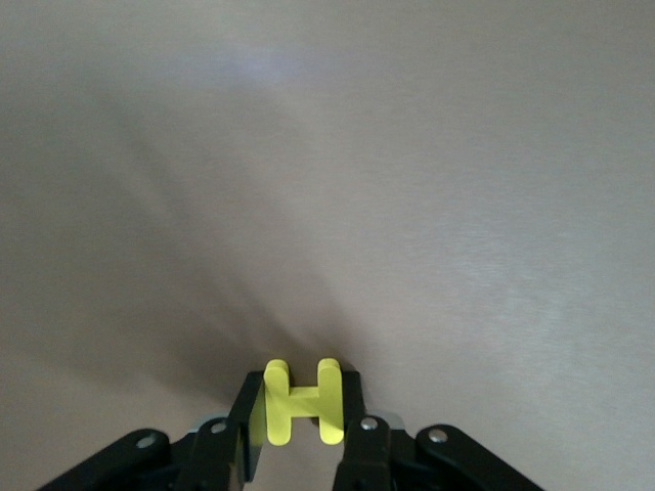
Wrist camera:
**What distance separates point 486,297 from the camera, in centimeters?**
Approximately 15.6 cm.

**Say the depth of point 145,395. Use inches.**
Approximately 6.3 in.

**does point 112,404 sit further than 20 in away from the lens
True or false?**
False.

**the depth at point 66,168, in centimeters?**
Approximately 14.9 cm.

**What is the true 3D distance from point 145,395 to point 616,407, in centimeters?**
Approximately 19.3 cm.

